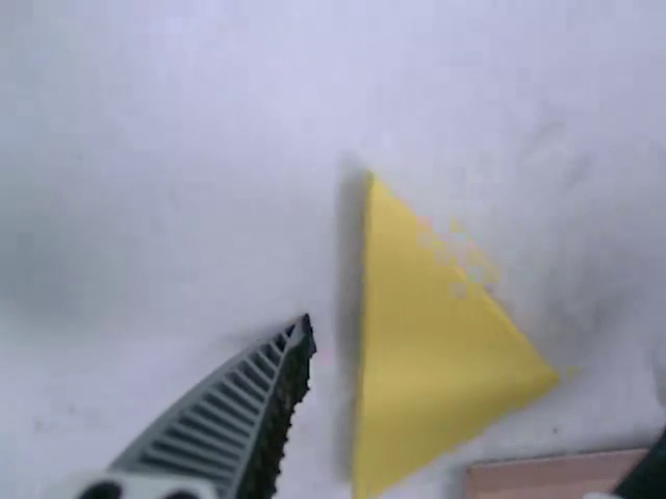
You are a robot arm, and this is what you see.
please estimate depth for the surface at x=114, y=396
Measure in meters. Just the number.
0.139
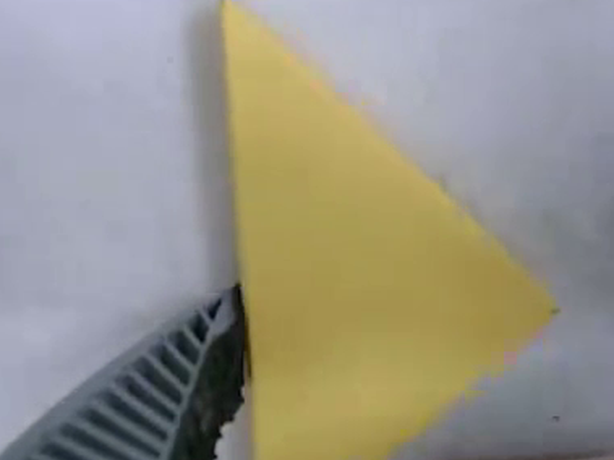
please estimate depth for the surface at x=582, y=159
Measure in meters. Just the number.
0.118
